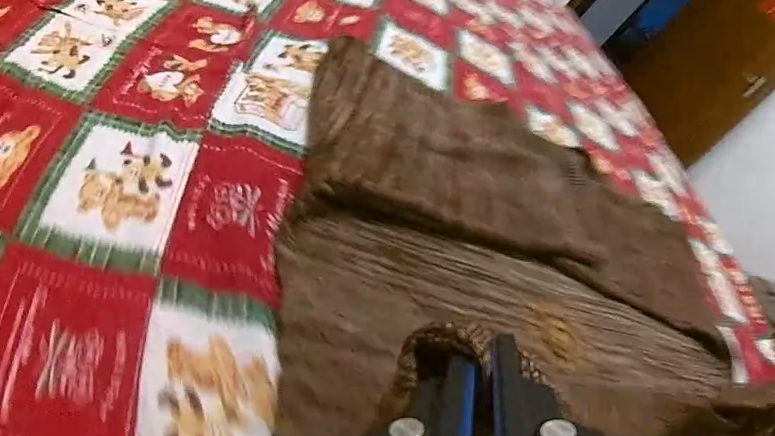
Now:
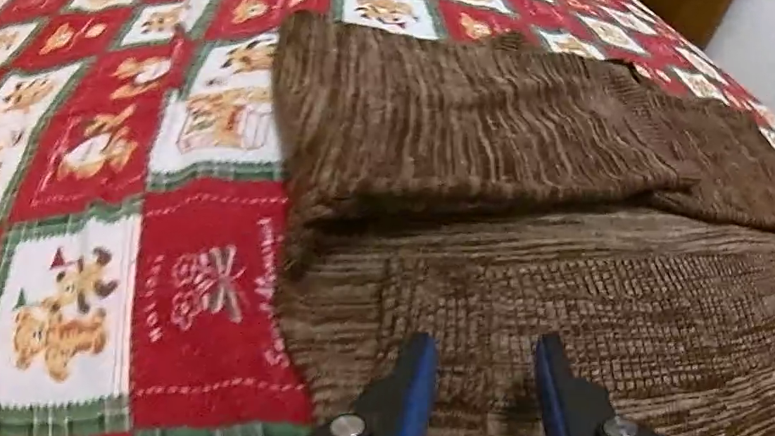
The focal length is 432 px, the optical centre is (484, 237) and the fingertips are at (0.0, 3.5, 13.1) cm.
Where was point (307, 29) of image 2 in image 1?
[349, 54]
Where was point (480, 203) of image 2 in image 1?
[426, 219]
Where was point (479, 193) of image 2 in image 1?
[428, 213]
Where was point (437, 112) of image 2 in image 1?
[421, 149]
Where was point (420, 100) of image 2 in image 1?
[412, 136]
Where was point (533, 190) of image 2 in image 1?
[468, 224]
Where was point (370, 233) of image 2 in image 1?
[350, 213]
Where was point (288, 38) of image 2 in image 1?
[333, 56]
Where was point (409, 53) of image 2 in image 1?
[416, 98]
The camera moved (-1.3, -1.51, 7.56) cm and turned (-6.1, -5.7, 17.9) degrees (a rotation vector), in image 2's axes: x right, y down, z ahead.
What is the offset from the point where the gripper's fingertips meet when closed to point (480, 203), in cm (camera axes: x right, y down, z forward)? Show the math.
In image 1: (426, 219)
Lens distortion: small
Without the rotation = (426, 219) rotated by (6.1, 5.7, -17.9) degrees = (459, 186)
Disparity in x = 459 - 480 = -21 px
Pixels from centre = 459 - 484 = -25 px
Depth = (focal length * move right - pixels from centre * move ahead) / disparity = (432 * (-1.3) - (-25) * 7.56) / (-21) = (-561.6 - (-189)) / (-21) = -372.6 / (-21) = 17.7 cm
Right of the camera = (x - centre x) * depth / focal length = (480 - 484) * 17.7 / 432 = -0.2 cm
Down from the camera = (y - centre y) * depth / focal length = (203 - 237) * 17.7 / 432 = -1.4 cm
From the fingertips = (right, down, depth) - fingertips = (-0.2, -1.4, 17.7) - (0.0, 3.5, 13.1) = (-0.2, -4.9, 4.6) cm
Between the fingers? no
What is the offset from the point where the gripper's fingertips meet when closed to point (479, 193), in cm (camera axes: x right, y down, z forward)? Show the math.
In image 1: (428, 213)
Lens distortion: too large to triangulate
Estimated depth ≈ 17.1 cm
Right of the camera = (x - centre x) * depth / focal length = (479 - 484) * 17.1 / 432 = -0.2 cm
Down from the camera = (y - centre y) * depth / focal length = (193 - 237) * 17.1 / 432 = -1.7 cm
From the fingertips = (right, down, depth) - fingertips = (-0.2, -1.7, 17.1) - (0.0, 3.5, 13.1) = (-0.2, -5.2, 4.0) cm
Between the fingers? no
